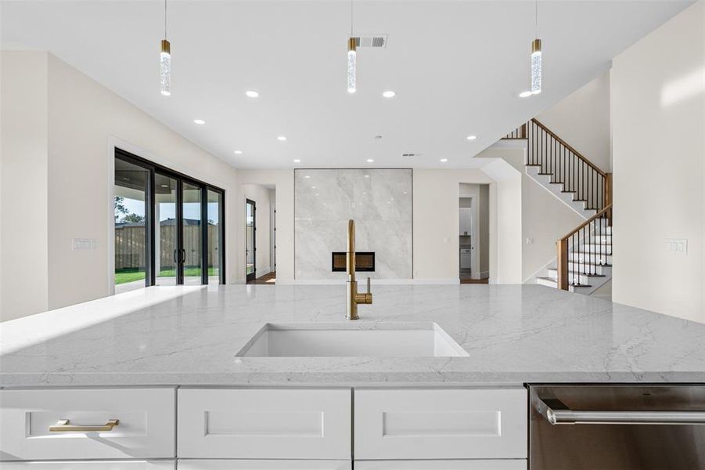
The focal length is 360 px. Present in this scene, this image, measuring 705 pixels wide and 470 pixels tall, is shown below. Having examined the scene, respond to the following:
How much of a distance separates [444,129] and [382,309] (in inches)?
173

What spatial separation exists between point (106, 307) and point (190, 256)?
15.5ft

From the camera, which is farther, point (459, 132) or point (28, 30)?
point (459, 132)

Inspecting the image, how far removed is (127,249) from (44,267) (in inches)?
45.9

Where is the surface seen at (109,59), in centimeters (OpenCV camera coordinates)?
(-214, -155, 314)

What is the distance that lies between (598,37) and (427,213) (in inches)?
220

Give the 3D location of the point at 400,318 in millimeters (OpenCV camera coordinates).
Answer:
(172, 300, 1282)

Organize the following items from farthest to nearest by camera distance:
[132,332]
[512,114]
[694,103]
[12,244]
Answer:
[512,114] → [12,244] → [694,103] → [132,332]

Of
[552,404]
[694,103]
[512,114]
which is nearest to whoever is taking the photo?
[552,404]

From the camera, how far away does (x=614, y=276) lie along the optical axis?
3238 millimetres

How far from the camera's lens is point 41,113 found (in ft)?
9.89

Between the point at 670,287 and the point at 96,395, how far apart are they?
345cm

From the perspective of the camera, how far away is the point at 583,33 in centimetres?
273

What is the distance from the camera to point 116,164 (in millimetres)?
4027

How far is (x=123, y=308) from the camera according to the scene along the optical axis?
1.47 m

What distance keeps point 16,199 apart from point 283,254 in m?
5.49

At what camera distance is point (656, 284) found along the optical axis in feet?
9.09

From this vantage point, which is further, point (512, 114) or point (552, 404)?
point (512, 114)

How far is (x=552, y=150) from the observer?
7176mm

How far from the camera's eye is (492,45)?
289 centimetres

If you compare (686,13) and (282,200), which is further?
(282,200)

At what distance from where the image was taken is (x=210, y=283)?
22.8 ft

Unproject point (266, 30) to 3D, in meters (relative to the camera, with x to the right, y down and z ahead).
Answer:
(-0.65, -1.53, 2.67)
